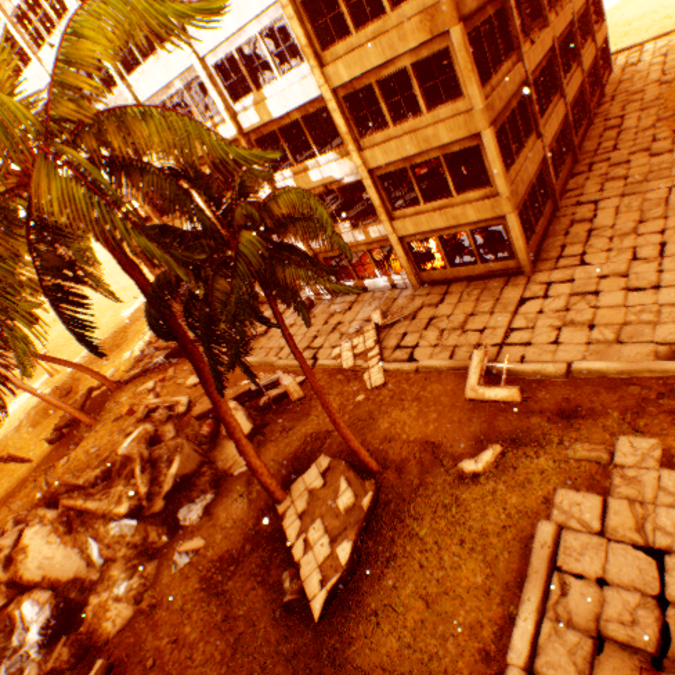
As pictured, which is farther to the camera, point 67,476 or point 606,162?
point 606,162

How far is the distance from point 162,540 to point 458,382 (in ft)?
34.6

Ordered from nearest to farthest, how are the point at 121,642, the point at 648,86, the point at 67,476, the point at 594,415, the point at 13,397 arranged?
the point at 594,415 → the point at 121,642 → the point at 67,476 → the point at 648,86 → the point at 13,397

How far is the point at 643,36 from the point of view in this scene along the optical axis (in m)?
36.9

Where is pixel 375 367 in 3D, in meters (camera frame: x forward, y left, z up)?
(16.47, -1.48, -1.11)

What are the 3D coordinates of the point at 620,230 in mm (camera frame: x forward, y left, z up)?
(15836, -10577, 3990)

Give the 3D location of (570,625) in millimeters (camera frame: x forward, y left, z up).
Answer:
(7082, -3863, -4755)

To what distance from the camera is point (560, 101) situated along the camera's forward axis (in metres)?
20.1

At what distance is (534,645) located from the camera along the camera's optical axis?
7.17m

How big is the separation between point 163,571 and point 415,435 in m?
8.40

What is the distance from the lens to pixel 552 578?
770 centimetres

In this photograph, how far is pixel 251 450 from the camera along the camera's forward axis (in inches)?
472

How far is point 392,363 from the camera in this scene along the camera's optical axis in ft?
53.3

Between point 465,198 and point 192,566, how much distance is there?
14900 millimetres

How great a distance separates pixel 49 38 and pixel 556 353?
1022 inches

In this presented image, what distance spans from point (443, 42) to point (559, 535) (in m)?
13.4

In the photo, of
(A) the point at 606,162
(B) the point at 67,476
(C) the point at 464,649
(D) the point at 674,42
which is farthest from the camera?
(D) the point at 674,42

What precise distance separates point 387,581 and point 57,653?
30.7ft

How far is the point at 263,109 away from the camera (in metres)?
17.7

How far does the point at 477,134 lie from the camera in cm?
1417

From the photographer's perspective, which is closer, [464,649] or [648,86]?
[464,649]

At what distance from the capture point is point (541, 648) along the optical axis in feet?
23.0

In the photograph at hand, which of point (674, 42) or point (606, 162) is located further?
point (674, 42)
